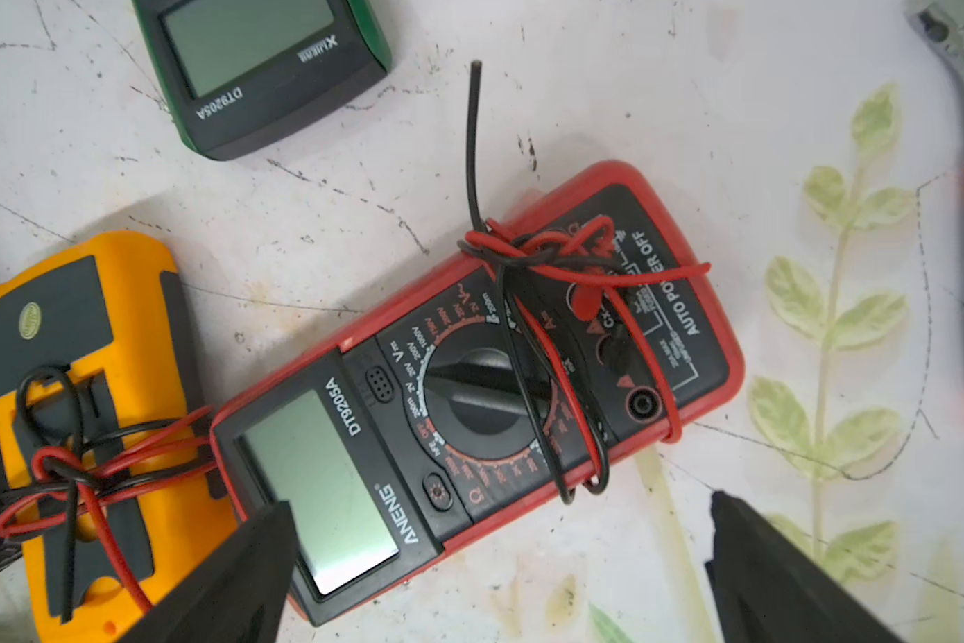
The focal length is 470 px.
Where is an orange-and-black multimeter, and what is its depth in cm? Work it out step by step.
Pixel: (87, 342)
Edge pixels: (4, 465), (188, 424)
Apparent span = sqrt((188 - 4)**2 + (465 - 424)**2) = 189 px
Real span ~ 7.1 cm
Distance from the camera = focal length * real span / apparent span = 470 * 7.1 / 189 = 17.7 cm
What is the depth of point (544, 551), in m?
0.193
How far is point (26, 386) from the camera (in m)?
0.172
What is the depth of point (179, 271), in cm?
20.8
